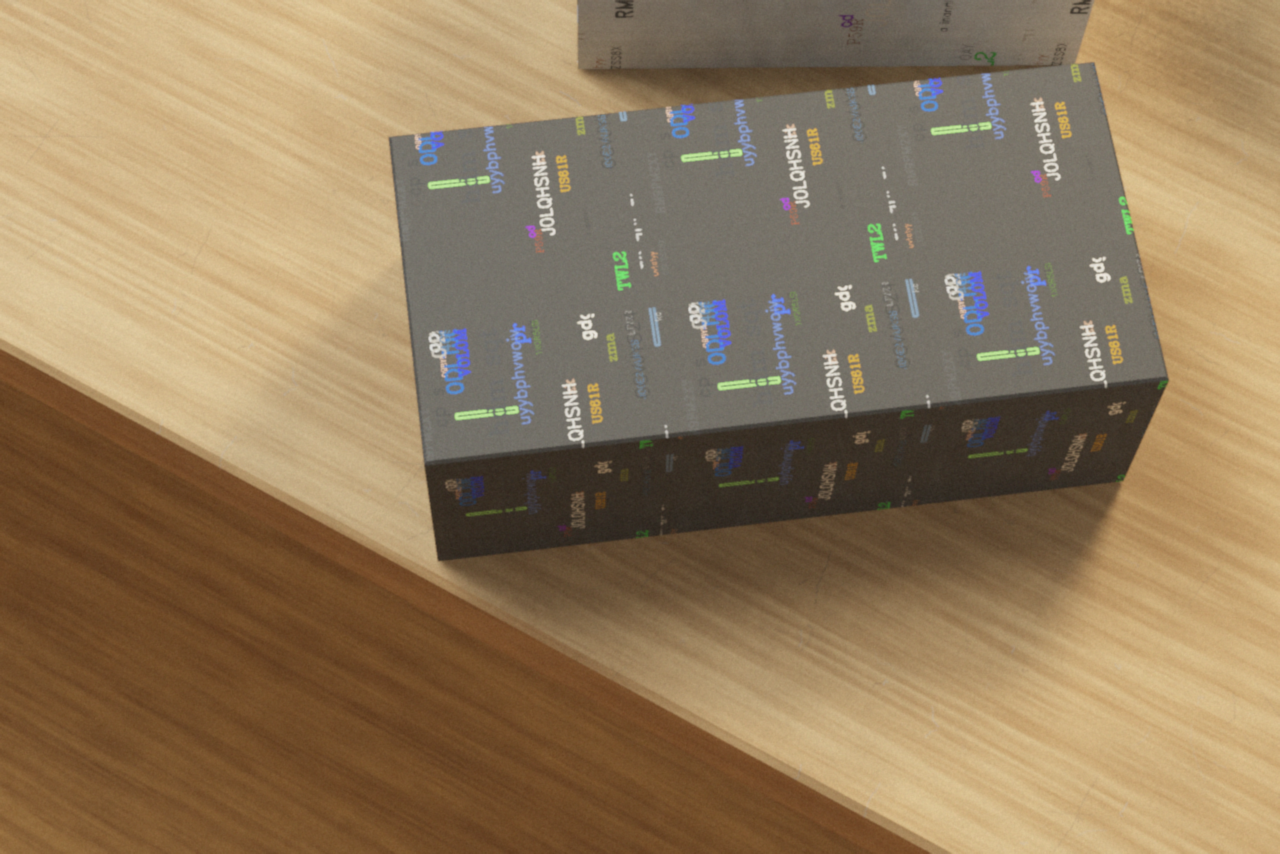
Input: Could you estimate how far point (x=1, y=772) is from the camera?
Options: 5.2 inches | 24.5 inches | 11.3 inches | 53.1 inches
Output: 53.1 inches
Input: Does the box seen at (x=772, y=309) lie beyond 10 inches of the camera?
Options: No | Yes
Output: Yes
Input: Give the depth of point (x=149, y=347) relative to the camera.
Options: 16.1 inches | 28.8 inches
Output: 28.8 inches
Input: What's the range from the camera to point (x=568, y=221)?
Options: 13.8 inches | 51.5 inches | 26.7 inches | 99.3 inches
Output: 26.7 inches
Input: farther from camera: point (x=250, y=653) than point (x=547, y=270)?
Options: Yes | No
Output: Yes
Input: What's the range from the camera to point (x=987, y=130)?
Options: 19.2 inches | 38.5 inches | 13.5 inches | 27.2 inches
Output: 27.2 inches
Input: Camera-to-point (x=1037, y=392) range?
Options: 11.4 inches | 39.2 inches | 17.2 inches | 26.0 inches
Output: 26.0 inches
